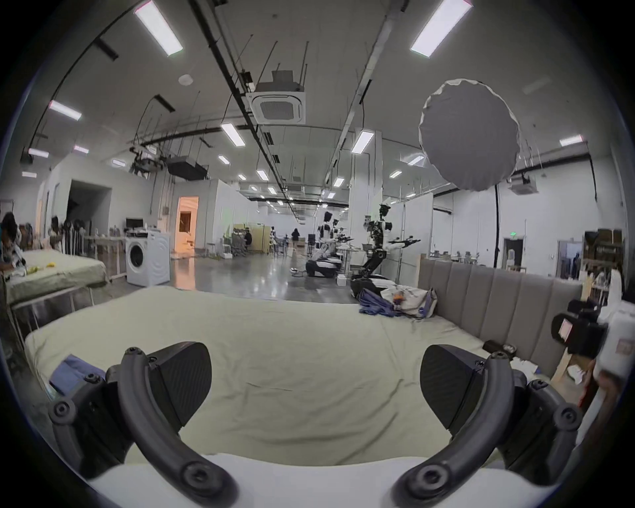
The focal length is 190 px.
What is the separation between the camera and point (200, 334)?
60.7 cm

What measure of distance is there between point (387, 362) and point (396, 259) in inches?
138.43

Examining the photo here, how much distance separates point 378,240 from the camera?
9.182 feet

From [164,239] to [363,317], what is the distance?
3.092 meters

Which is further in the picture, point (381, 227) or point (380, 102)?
point (380, 102)

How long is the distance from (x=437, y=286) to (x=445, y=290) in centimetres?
7.8

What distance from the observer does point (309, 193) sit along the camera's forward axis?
322.49 inches

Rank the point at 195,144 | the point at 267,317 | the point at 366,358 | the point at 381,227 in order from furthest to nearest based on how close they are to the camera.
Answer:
the point at 195,144 > the point at 381,227 > the point at 267,317 > the point at 366,358

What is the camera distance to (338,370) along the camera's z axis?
1.702ft

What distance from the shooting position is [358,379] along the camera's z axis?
47.3 centimetres

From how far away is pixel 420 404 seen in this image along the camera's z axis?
1.133 ft

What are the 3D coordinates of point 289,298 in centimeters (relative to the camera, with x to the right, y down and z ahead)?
(-43.0, 65.3, 277.0)

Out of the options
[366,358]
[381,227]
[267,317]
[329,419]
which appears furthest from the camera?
[381,227]

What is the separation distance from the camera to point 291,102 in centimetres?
255.0

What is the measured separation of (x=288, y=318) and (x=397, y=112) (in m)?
6.485

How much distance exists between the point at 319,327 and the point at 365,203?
6.060 metres

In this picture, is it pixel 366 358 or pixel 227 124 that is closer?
pixel 366 358

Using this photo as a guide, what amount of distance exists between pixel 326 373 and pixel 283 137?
26.221ft

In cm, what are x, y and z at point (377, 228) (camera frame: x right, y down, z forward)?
(91.5, -41.4, 278.3)

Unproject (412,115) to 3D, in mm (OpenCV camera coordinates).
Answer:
(3005, -4409, 4390)

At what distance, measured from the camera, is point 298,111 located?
2.834 meters

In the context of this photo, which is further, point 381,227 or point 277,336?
point 381,227

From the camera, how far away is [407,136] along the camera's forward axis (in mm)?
5630
